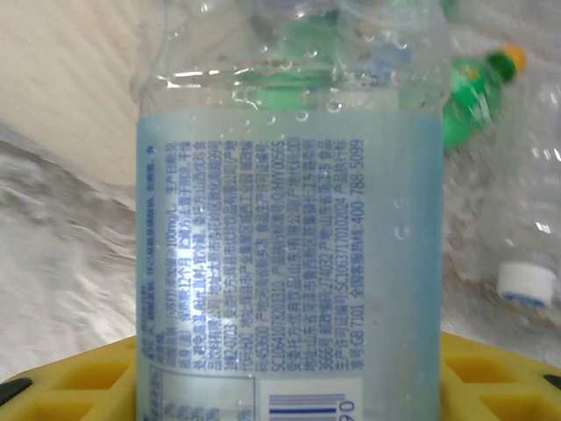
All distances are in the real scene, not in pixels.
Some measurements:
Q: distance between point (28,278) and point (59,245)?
3.7 centimetres

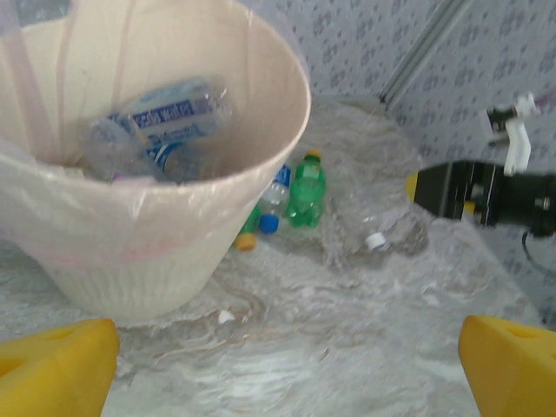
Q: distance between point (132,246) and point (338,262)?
40.7 centimetres

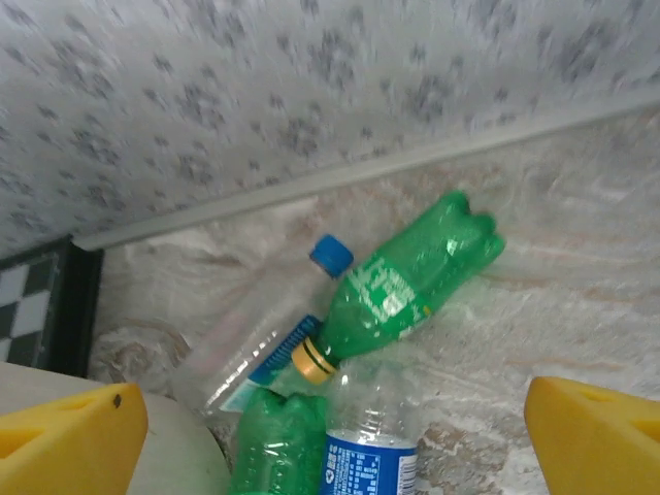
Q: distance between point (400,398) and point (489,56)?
25.2 centimetres

